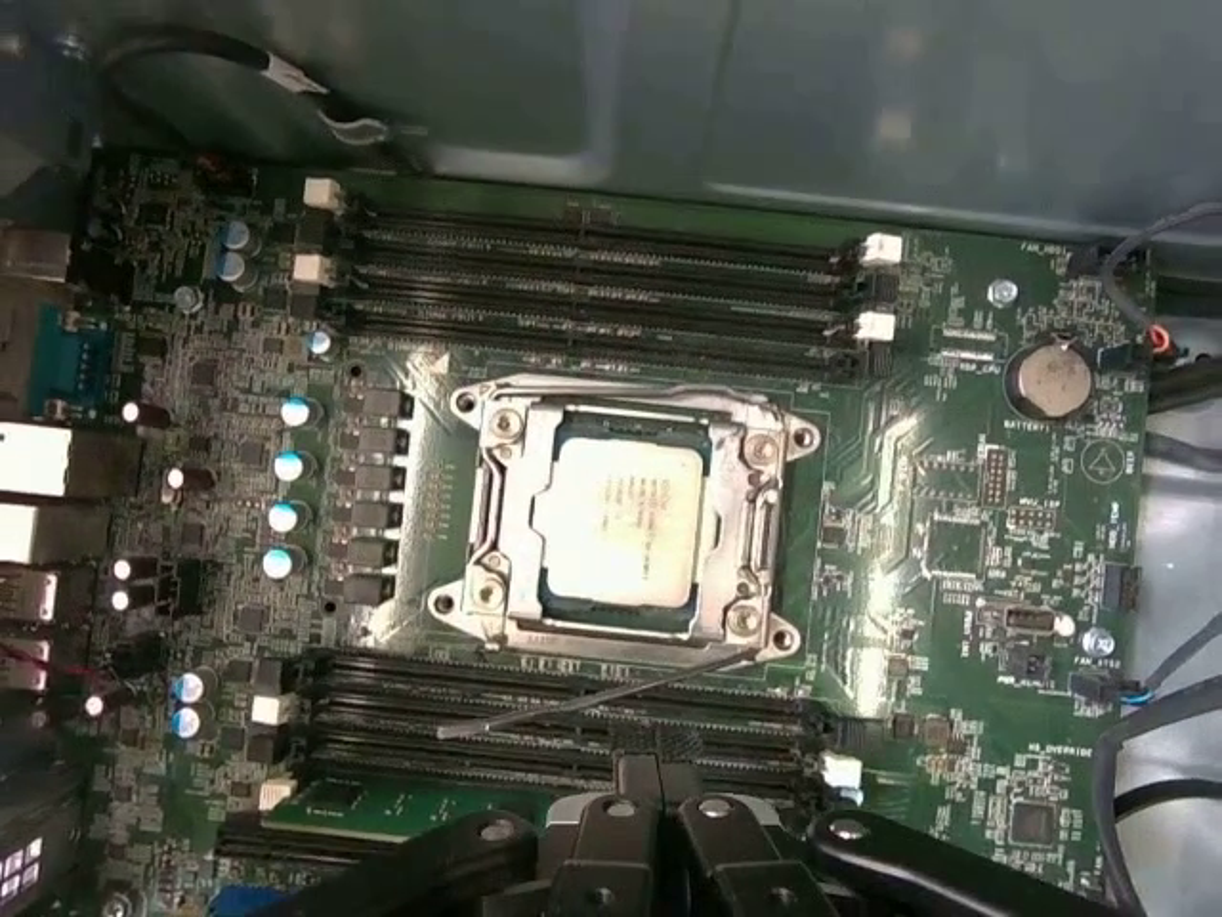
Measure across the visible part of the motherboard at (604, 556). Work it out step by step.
Physical size ≈ 28.9 cm
Opposite edges: (110, 531), (1136, 583)
Size in pixels = sqrt((1136 - 110)^2 + (583 - 531)^2) = 1027 px
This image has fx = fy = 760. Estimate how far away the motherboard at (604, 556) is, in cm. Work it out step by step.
Distance = focal length * physical size / size in pixels = 760 * 28.9 / 1027 = 21.4 cm
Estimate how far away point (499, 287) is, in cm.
21.2
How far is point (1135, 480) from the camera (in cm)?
21.2
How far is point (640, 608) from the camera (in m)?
0.208
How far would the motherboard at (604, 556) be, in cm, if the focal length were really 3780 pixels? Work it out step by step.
Distance = focal length * physical size / size in pixels = 3780 * 28.9 / 1027 = 106.4 cm
